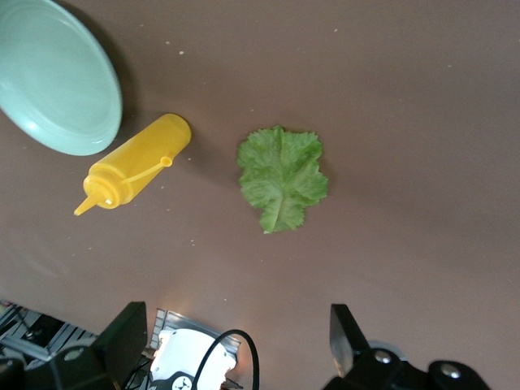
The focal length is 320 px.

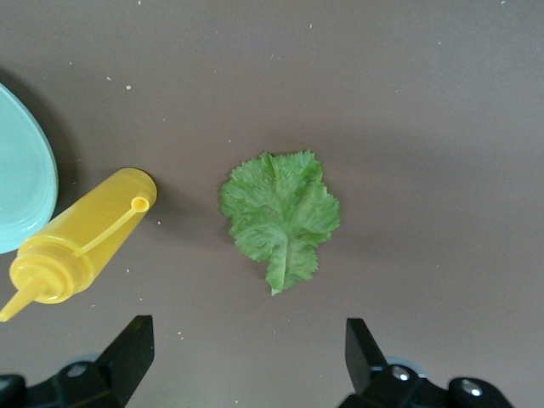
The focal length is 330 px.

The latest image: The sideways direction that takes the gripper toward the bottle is left.
